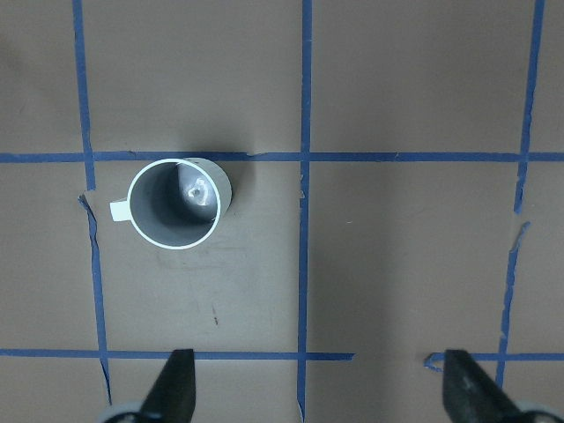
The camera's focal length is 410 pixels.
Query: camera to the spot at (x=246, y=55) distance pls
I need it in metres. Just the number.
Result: 0.430
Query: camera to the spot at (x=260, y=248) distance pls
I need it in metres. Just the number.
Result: 0.469
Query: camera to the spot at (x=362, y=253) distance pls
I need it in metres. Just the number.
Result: 0.470
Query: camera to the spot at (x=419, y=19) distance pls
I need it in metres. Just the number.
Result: 0.423
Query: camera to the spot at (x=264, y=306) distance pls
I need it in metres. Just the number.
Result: 0.482
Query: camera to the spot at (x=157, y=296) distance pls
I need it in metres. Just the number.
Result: 0.480
